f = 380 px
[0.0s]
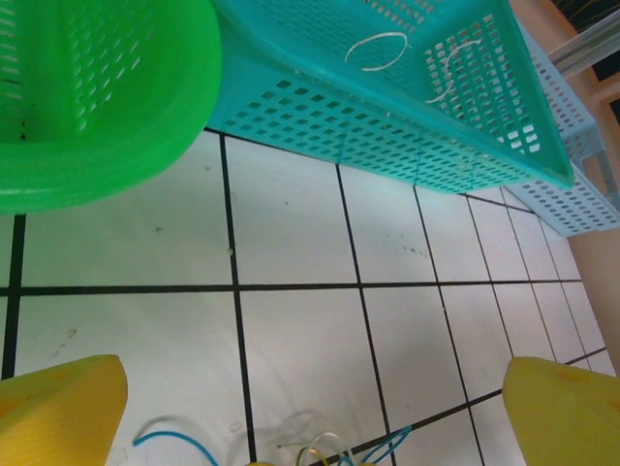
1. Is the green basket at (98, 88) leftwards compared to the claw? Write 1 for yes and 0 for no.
1
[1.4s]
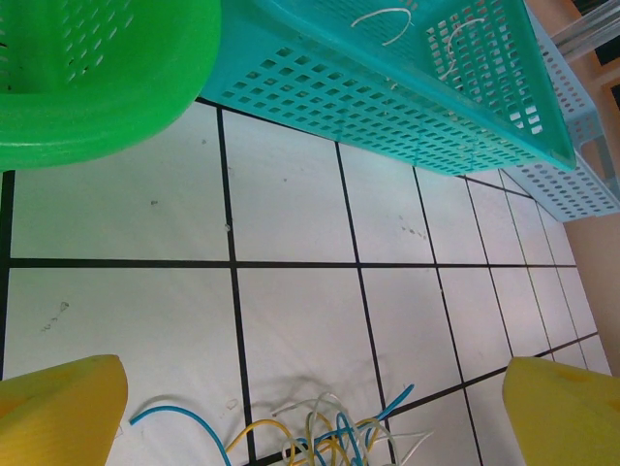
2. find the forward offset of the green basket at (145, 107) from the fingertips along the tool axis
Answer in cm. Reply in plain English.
3.1 centimeters in the pointing direction.
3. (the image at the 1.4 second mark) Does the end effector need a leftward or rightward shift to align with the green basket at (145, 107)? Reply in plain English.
That's left.
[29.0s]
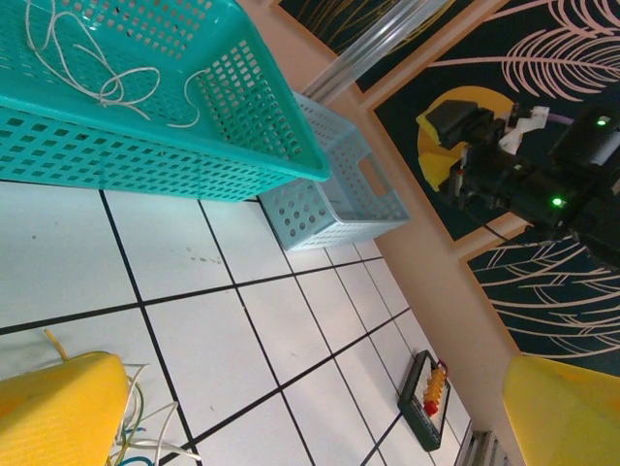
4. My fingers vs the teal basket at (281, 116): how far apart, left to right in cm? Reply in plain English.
About 3.3 centimeters left.
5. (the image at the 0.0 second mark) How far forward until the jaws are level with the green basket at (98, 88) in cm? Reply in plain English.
About 10.2 centimeters.
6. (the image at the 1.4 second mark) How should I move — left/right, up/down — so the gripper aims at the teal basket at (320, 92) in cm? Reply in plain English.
Correction is 0.4 centimeters right and 4.9 centimeters up.
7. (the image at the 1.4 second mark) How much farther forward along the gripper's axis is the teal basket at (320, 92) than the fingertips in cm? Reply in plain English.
Roughly 15.5 centimeters ahead of the tips.
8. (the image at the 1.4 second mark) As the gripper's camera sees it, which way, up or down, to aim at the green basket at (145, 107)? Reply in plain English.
Head up to aim at the green basket at (145, 107).
